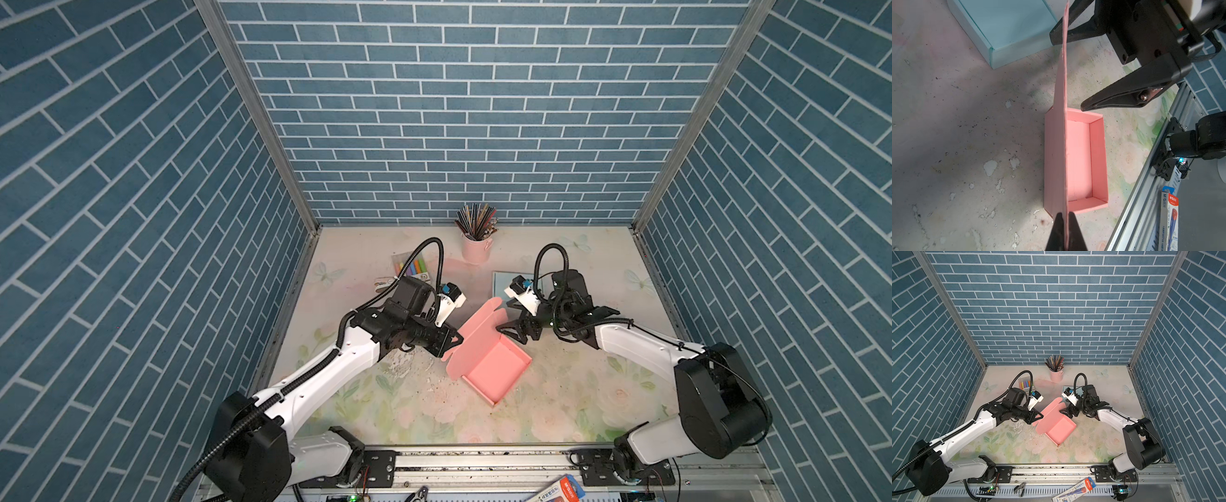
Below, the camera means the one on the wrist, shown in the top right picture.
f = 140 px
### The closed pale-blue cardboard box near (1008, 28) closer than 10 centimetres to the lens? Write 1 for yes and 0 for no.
0

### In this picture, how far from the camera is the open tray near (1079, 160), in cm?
26.8 centimetres

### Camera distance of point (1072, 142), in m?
0.269 metres

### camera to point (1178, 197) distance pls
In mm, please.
368 millimetres

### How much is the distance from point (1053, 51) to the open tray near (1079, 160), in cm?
22.8 centimetres

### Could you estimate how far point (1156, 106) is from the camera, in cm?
43.4 centimetres

